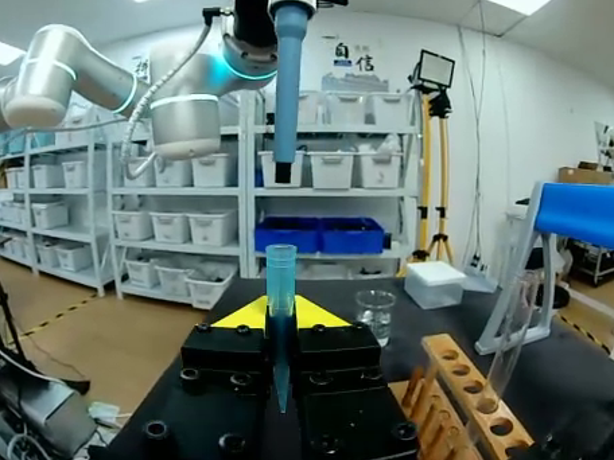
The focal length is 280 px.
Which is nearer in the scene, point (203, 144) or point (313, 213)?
point (203, 144)

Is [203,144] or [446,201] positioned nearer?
[203,144]

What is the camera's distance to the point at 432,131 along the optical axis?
7.276 feet

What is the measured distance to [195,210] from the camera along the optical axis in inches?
91.11

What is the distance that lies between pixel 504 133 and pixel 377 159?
1.703 meters

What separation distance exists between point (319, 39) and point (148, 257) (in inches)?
98.14

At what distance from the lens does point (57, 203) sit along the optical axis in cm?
212.8

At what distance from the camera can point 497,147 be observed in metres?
2.256

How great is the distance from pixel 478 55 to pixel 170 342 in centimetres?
363.2

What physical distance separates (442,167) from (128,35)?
10.971ft

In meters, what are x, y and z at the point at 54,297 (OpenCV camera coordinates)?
(-2.212, 0.709, 1.739)

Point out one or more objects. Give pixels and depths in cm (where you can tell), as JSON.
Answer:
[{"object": "pipette", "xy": [287, 58], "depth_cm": 11.5}, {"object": "beaker", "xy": [374, 315]}, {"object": "stand", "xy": [607, 219]}, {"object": "counter", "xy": [560, 384]}, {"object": "clear tube", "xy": [509, 340]}, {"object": "rack", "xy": [459, 413]}]

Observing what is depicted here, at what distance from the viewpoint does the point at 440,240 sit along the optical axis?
6.389 feet

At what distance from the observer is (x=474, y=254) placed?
237.4cm

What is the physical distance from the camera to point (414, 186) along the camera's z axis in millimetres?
2203

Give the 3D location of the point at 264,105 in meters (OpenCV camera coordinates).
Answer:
(-0.340, -1.018, 2.155)

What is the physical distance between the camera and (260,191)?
1834mm

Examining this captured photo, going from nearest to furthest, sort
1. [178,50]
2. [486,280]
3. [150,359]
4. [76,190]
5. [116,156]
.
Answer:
[178,50] → [486,280] → [150,359] → [76,190] → [116,156]
